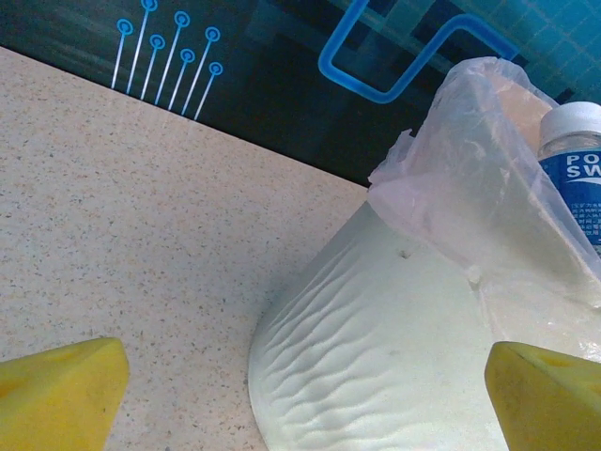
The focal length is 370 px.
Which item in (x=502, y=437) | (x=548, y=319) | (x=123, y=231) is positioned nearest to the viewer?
(x=548, y=319)

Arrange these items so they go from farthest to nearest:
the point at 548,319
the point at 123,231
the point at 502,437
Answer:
1. the point at 123,231
2. the point at 502,437
3. the point at 548,319

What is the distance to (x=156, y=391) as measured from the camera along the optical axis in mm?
303

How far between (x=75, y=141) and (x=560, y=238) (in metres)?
0.45

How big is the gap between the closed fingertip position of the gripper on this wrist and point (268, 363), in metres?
0.24

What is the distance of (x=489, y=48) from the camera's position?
0.48 m

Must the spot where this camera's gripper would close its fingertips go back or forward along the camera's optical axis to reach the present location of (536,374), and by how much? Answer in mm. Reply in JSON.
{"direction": "back", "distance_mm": 19}

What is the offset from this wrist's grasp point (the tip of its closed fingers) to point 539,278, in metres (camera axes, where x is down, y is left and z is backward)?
(-0.015, -0.084, -0.035)

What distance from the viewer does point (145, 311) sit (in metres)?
0.34

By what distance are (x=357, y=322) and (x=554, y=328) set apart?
0.358 feet

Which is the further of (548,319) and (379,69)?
(379,69)

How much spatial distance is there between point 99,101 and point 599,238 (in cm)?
50.3

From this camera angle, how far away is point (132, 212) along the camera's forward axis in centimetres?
38.6

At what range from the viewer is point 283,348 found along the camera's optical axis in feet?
0.97

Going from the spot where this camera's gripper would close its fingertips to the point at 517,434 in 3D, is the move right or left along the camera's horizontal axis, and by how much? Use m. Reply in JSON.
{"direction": "right", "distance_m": 0.047}

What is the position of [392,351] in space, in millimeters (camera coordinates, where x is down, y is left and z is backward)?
(68, -50, -196)

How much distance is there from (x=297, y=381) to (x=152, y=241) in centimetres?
21.0

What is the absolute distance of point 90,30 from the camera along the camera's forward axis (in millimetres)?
420

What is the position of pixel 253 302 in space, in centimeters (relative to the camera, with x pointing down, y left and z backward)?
(8.4, 5.2, -40.0)

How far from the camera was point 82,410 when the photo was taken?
77mm

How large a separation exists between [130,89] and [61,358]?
1.589 feet

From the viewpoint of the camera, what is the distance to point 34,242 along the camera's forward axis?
0.32 meters

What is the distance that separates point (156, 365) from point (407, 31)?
1.525 feet

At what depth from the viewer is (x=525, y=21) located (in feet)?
1.48

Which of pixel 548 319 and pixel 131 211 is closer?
pixel 548 319

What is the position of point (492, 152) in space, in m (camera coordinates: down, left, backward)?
(-0.028, -0.075, -0.141)

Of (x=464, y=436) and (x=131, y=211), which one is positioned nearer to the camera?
(x=464, y=436)
